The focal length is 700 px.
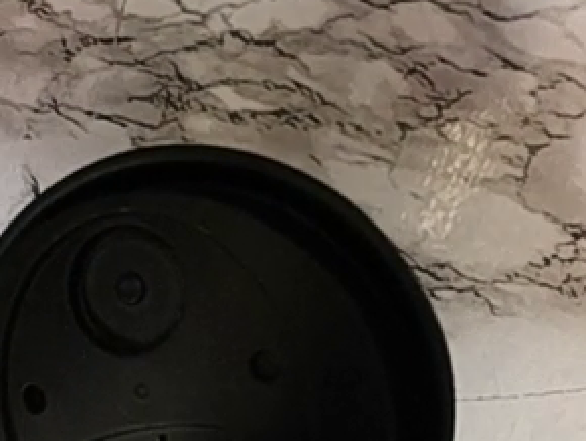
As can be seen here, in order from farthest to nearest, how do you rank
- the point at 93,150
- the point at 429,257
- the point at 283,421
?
the point at 93,150
the point at 429,257
the point at 283,421

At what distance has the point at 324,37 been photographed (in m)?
0.22

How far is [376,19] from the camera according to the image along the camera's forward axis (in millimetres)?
220

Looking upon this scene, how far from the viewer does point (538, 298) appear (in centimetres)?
20.5

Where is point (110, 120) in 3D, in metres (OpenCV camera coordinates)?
(-0.063, -0.034, 0.232)

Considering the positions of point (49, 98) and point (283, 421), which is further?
point (49, 98)

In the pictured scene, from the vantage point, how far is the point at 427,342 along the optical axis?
4.01 inches

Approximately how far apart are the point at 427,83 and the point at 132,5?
0.11 meters

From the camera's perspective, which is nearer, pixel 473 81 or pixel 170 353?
pixel 170 353

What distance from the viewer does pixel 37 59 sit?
23.9 centimetres

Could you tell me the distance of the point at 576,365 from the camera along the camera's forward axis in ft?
0.66

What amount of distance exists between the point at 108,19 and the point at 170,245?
164mm

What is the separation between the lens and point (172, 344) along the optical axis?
0.10 metres

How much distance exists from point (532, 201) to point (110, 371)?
15.2 cm

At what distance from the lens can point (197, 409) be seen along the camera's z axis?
95 mm

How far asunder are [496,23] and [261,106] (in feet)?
0.27

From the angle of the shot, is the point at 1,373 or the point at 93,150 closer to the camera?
the point at 1,373

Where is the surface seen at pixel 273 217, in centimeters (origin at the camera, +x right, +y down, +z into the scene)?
(-0.3, 0.0, 9.9)

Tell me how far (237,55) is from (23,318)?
14.5 cm

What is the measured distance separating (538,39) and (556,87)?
1.7 centimetres

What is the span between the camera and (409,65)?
217 mm

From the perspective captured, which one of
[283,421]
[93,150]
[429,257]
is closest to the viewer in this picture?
[283,421]

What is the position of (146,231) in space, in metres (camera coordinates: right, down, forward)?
(-0.021, 0.002, 0.099)
